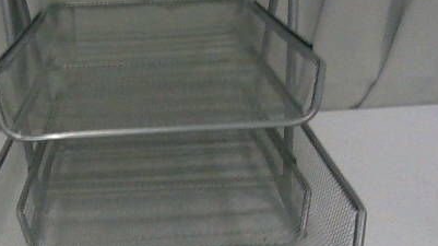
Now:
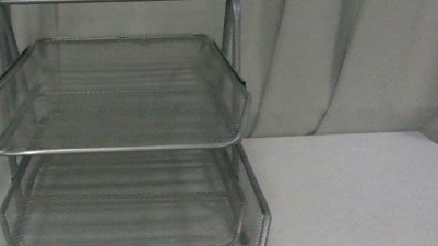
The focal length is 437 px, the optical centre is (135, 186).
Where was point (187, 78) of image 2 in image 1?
[219, 46]
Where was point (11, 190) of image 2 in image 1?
[28, 182]
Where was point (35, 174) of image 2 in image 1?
[51, 161]
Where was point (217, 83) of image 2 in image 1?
[265, 49]
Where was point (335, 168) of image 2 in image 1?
[391, 146]
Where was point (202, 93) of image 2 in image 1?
[240, 63]
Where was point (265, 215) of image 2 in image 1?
[359, 211]
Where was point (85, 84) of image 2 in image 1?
[104, 56]
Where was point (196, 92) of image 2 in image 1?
[232, 62]
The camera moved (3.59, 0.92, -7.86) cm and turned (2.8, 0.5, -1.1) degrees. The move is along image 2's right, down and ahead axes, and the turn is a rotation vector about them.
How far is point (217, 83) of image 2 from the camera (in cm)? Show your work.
Same point in image 1: (265, 49)
Lens distortion: small
With the camera's turn undone = (265, 49) rotated by (-2.8, -0.5, 1.1) degrees = (261, 75)
Parallax in x = 261 − 217 = 44 px
Pixels from centre = 261 − 135 = 126 px
Depth = (focal length × move right − pixels from centre × move ahead) ÷ parallax = (437 × 3.59 − 126 × (-7.86)) ÷ 44 = (1568.83 − (-990.36)) ÷ 44 = 2559.19 ÷ 44 = 58.2 cm
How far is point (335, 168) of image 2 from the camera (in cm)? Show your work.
Same point in image 1: (391, 146)
Lens distortion: small
With the camera's turn undone = (391, 146) rotated by (-2.8, -0.5, 1.1) degrees = (386, 172)
Parallax in x = 386 − 335 = 51 px
Pixels from centre = 386 − 135 = 251 px
Depth = (focal length × move right − pixels from centre × move ahead) ÷ parallax = (437 × 3.59 − 251 × (-7.86)) ÷ 51 = (1568.83 − (-1972.86)) ÷ 51 = 3541.69 ÷ 51 = 69.4 cm
